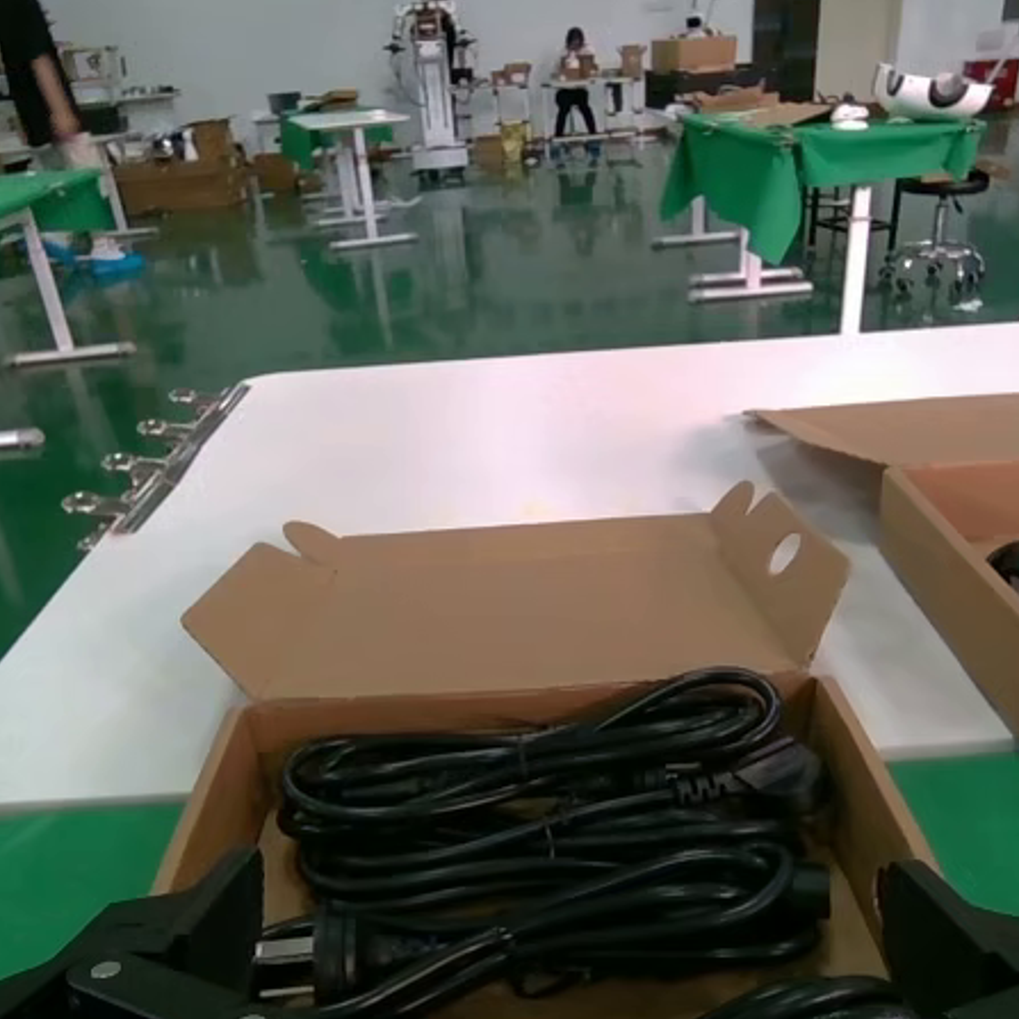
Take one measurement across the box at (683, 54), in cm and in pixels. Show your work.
Actual span ≈ 43.4 cm
Edge pixels: (653, 54), (737, 54)
Apparent span = 737 - 653 = 84 px
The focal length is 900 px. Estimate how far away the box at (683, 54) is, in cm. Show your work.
Distance = focal length · actual span / apparent span = 900 · 43.4 / 84 = 465.0 cm
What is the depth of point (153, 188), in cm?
609.8
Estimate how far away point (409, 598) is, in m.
0.464
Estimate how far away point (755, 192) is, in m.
2.751
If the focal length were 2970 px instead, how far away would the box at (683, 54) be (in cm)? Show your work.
Distance = focal length · actual span / apparent span = 2970 · 43.4 / 84 = 1534.5 cm
